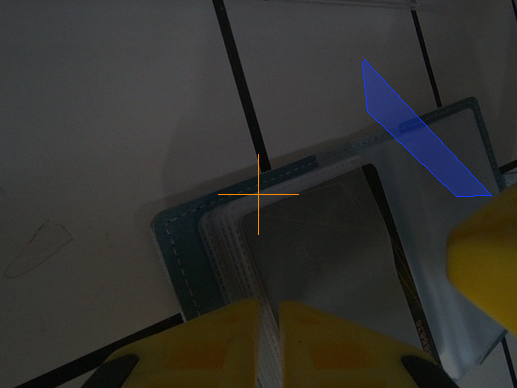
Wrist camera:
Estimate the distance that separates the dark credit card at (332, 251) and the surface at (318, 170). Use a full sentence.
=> Taking depth into account, the dark credit card at (332, 251) and the surface at (318, 170) are 1.0 in apart.
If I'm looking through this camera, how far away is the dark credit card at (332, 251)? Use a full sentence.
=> The dark credit card at (332, 251) appears at a camera distance of 4.3 in.
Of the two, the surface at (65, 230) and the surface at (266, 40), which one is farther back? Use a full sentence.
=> For the surface at (65, 230) versus the surface at (266, 40), the deeper object is the surface at (266, 40).
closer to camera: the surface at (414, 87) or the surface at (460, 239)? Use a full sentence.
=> Between the surface at (460, 239) and the surface at (414, 87), the nearer to the camera turns out to be the surface at (460, 239).
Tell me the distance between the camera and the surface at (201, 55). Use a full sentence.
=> The surface at (201, 55) is at a depth of 4.2 in.
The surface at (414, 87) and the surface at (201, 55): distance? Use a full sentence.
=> The distance from the surface at (414, 87) to the surface at (201, 55) is 3.9 in.
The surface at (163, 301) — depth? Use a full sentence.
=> The range from the camera to the surface at (163, 301) is 3.7 in.
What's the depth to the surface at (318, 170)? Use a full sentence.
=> The surface at (318, 170) is at a depth of 4.4 in.
